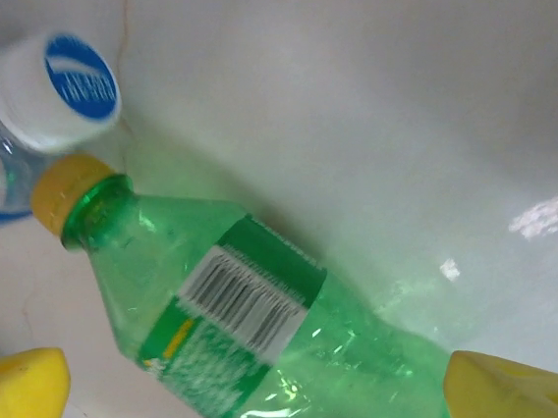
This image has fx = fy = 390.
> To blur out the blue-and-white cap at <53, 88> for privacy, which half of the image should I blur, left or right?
left
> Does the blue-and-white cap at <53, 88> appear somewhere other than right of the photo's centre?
yes
